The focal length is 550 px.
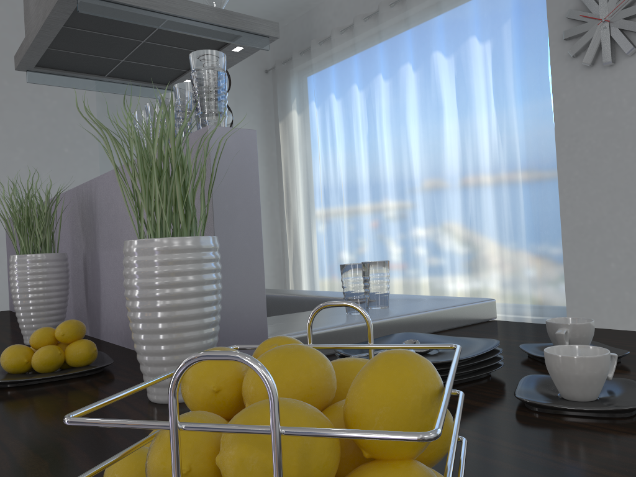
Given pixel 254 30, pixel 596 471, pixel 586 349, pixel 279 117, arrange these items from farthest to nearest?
pixel 279 117 > pixel 254 30 > pixel 586 349 > pixel 596 471

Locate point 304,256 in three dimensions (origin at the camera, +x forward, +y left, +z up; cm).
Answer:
(577, 15, -19)

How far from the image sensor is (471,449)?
57 cm

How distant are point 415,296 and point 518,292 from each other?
2.44 metres

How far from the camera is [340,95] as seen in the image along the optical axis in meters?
5.14

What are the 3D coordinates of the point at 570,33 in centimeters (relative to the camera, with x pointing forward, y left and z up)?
(331, -152, 123)

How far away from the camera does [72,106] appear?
407 centimetres

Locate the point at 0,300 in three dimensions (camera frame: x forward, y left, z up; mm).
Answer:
(3724, 2148, -422)

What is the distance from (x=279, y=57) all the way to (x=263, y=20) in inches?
150

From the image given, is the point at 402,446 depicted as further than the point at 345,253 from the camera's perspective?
No

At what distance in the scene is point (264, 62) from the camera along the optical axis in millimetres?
6173

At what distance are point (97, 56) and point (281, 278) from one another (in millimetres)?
3838

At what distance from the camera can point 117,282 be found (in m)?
1.39

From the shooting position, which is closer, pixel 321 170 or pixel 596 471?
pixel 596 471

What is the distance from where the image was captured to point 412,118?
14.7 ft

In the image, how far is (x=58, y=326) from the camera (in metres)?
1.06

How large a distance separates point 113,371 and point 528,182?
3.23 metres

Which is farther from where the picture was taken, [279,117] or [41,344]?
[279,117]

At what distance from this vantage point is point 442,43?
4204 millimetres

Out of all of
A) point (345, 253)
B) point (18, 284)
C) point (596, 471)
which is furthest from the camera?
point (345, 253)

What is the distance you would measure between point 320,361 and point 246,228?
687 mm

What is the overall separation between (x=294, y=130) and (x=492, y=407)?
5318 millimetres

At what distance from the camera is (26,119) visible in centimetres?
388
